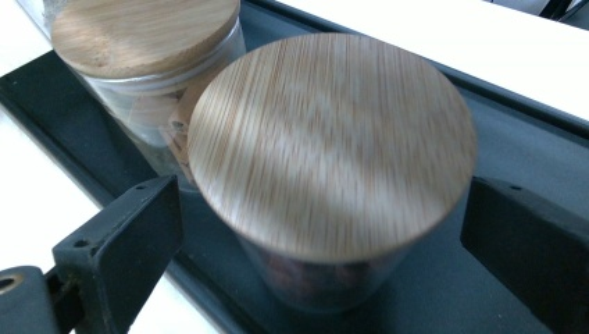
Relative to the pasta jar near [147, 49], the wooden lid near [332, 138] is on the right in the image.
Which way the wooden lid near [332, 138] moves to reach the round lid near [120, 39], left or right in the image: left.
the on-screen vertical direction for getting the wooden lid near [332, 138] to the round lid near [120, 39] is up
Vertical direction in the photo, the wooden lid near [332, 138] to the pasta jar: up.
